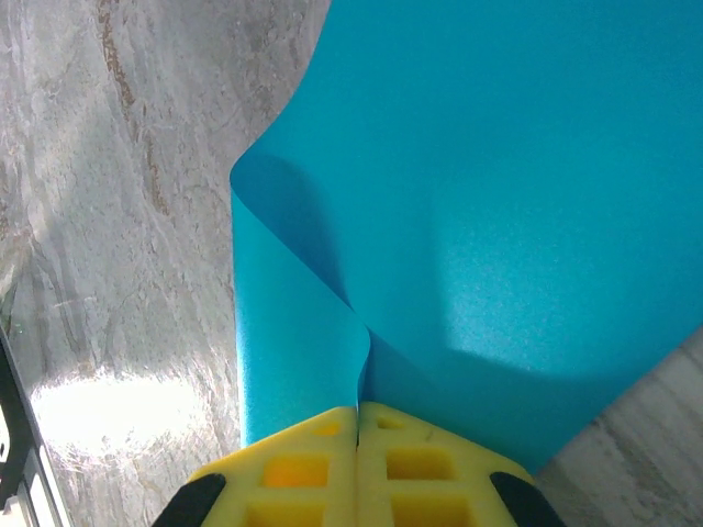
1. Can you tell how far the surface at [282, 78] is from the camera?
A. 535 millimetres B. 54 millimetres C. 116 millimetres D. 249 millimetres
C. 116 millimetres
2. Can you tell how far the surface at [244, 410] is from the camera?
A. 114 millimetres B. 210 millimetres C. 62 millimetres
A. 114 millimetres
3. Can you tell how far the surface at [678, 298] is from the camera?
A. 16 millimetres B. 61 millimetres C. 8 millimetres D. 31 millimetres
B. 61 millimetres
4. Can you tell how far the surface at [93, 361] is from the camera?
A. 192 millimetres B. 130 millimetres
A. 192 millimetres
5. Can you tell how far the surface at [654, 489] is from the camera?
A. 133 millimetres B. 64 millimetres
B. 64 millimetres
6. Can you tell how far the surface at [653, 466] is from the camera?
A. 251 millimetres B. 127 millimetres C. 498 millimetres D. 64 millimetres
D. 64 millimetres
